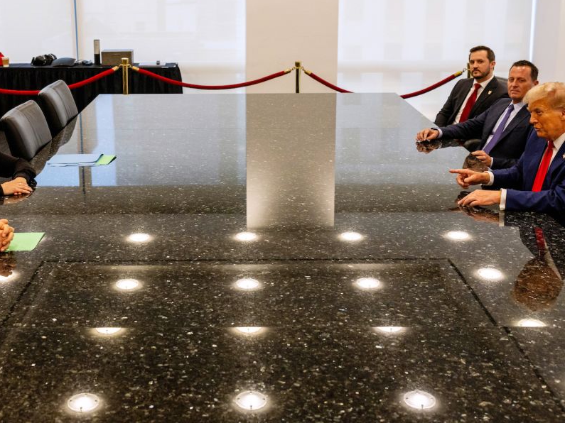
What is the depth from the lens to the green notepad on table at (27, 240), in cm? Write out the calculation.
Edge pixels: (5, 250), (44, 233)
Actual span across the view ≈ 10.6 cm
Span in pixels = √((44 - 5)² + (250 - 233)²) = 43 px
Focal length ≈ 750 px
Distance from the camera = focal length · actual span / span in pixels = 750 · 10.6 / 43 = 184.9 cm
